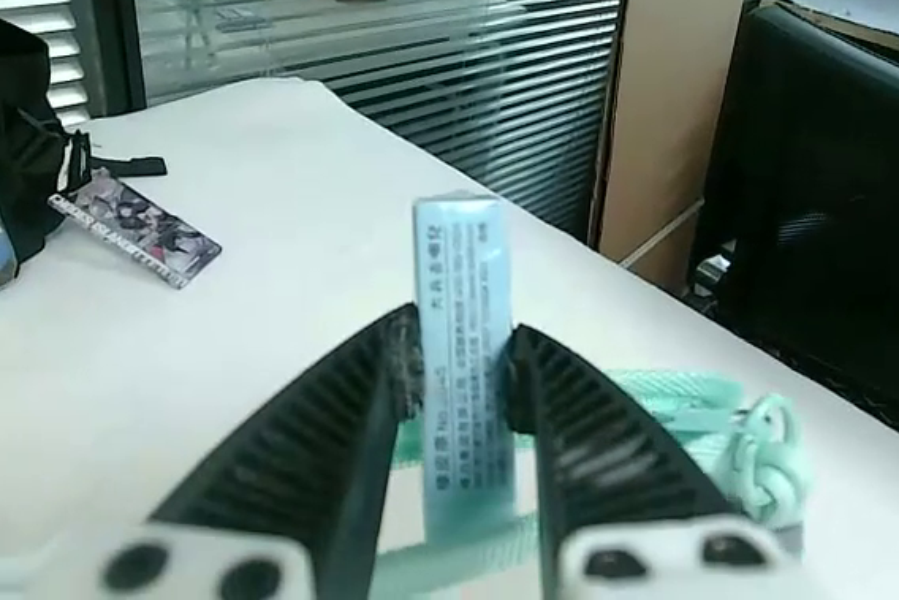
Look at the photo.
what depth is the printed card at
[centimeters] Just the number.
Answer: 47.0
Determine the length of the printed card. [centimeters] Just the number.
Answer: 9.2
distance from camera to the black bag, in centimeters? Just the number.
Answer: 41.2
